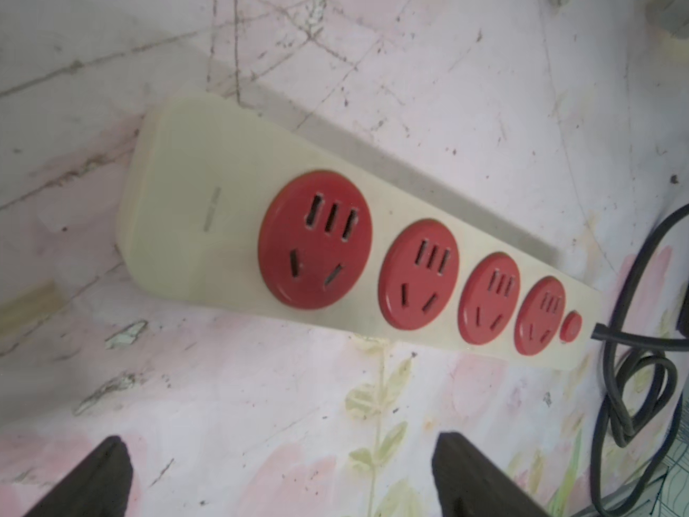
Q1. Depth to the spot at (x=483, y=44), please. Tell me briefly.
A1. The camera is 16.5 cm from the spot at (x=483, y=44).

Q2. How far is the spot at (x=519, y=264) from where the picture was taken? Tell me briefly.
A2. The depth is 16.7 cm.

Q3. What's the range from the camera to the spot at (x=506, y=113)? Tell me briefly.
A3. The spot at (x=506, y=113) sits about 18.6 cm away.

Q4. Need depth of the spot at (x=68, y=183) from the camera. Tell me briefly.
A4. Estimated at 8.2 cm.

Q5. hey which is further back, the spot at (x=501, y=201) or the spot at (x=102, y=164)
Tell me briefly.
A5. The spot at (x=501, y=201) is deeper.

